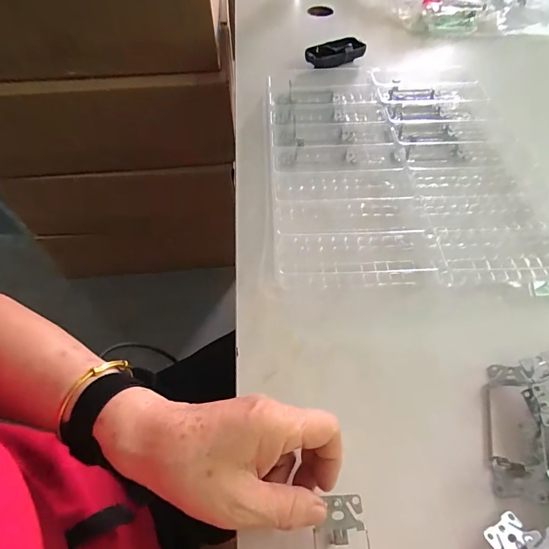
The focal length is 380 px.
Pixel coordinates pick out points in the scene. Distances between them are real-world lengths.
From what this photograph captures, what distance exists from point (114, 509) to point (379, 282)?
322mm

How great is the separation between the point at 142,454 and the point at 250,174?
400 mm

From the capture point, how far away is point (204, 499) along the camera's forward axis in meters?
0.227

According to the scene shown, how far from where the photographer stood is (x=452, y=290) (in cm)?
38.8

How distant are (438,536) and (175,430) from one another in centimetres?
20.2

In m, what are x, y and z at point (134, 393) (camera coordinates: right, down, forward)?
(-0.096, 0.082, 0.263)

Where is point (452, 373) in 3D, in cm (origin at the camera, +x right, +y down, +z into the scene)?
(16.2, 9.0, 34.4)

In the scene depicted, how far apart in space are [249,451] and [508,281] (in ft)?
1.004

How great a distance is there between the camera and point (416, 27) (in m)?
0.764

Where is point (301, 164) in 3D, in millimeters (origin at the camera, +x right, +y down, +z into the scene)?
(37, -152, 521)

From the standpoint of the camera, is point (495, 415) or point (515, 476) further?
point (495, 415)

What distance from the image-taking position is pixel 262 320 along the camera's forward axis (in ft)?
1.244

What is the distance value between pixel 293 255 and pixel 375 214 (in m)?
0.120

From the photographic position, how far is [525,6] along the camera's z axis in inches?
31.88

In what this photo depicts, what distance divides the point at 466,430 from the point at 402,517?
90 mm

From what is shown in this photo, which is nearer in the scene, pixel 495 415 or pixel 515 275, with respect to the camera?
pixel 495 415

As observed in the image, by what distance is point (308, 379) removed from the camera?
13.63 inches

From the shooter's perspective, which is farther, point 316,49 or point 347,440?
point 316,49

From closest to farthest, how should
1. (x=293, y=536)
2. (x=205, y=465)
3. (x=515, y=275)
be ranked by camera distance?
(x=205, y=465) → (x=293, y=536) → (x=515, y=275)

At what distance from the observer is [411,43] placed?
75.1cm

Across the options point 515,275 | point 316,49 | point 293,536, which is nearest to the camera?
point 293,536

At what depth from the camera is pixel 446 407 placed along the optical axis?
330 mm

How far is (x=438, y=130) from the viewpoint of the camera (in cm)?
55.5
